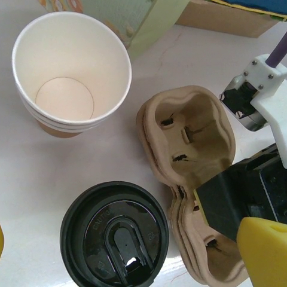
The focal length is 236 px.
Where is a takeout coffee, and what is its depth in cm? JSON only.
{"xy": [115, 232], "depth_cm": 17.2}
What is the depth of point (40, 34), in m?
0.18
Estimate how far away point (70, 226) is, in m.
0.17
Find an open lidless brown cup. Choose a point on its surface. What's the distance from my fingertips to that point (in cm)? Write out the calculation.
Where the fingertips would meet: pixel (119, 230), depth ≈ 9.4 cm
Open lidless brown cup: pixel (71, 75), depth ≈ 25.5 cm
Forward = object depth − fingertip depth = 25.5 − 9.4 = 16.1 cm
Right of the fingertips ≈ -5.0 cm
Down from the fingertips ≈ -10.8 cm
Total distance = √(forward² + right² + down²) = √(16.1² + (-5.0)² + (-10.8)²) = 20.0 cm
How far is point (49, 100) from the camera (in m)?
0.25
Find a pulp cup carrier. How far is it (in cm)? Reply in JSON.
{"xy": [187, 138], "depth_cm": 29.7}
